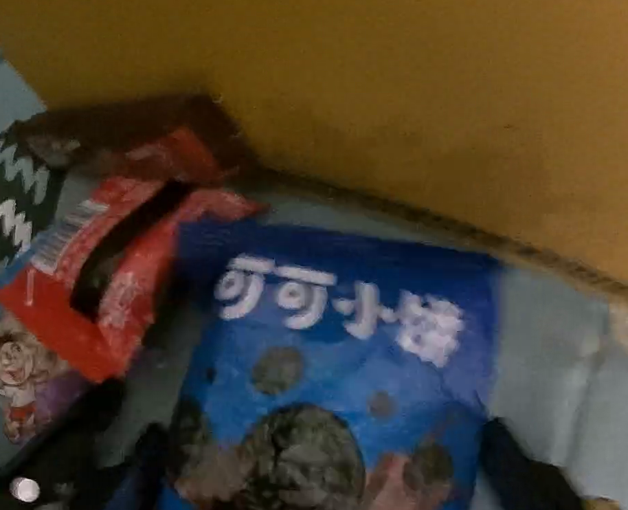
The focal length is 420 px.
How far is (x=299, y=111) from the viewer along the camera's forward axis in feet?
0.366

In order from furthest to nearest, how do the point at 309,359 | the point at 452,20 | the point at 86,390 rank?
1. the point at 86,390
2. the point at 309,359
3. the point at 452,20

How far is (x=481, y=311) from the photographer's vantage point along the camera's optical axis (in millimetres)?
104

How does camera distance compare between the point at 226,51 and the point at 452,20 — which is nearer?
the point at 452,20

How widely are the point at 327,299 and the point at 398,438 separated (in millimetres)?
37

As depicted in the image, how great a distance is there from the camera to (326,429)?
0.088 m

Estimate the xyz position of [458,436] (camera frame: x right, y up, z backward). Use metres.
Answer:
(0.035, -0.043, -0.091)

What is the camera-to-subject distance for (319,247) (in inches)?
4.36

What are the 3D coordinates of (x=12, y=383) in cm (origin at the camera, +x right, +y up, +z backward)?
(-10.5, -4.0, -11.3)

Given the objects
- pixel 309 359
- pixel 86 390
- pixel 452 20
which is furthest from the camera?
pixel 86 390

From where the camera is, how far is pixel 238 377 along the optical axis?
0.307 feet

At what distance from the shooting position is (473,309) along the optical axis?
4.08 inches

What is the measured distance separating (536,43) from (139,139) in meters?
0.115

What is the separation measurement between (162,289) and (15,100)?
0.214m

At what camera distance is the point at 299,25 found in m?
0.082

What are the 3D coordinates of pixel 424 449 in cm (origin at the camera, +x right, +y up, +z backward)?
(2.6, -4.5, -8.8)

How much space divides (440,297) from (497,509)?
0.072m

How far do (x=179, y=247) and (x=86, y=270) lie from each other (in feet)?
0.098

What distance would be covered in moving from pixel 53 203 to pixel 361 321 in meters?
0.158

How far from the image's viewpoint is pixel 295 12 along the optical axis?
79mm

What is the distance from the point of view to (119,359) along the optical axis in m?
0.103

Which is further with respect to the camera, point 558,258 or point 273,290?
point 558,258
